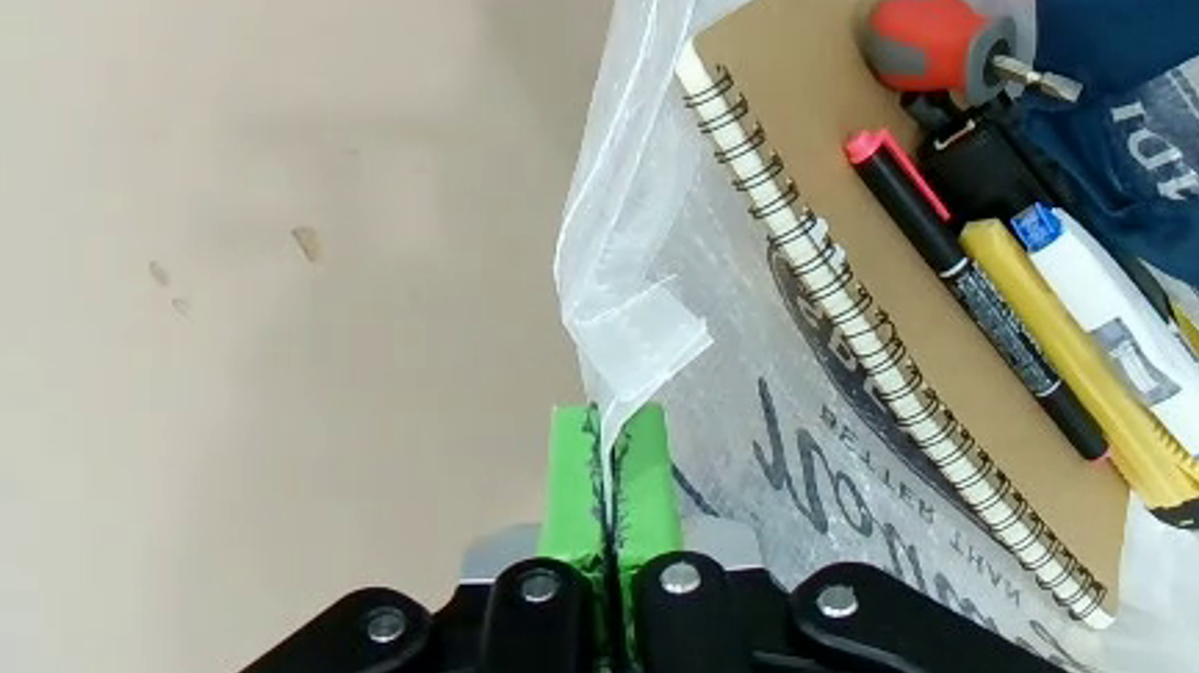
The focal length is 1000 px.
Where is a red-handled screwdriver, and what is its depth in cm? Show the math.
Location: (951, 48)
Endpoints: (961, 102), (981, 16)
Size in pixels = √((981 − 961)² + (102 − 16)²) = 88 px
True size ≈ 2.5 cm
Depth = focal length × true size ÷ size in pixels = 1000 × 2.5 ÷ 88 = 28.4 cm
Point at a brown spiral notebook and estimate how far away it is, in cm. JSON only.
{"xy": [881, 328], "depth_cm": 24.3}
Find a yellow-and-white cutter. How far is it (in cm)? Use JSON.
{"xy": [1120, 375], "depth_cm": 26.7}
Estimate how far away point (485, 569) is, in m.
0.111
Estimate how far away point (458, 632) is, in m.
0.099
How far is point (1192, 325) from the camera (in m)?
0.270
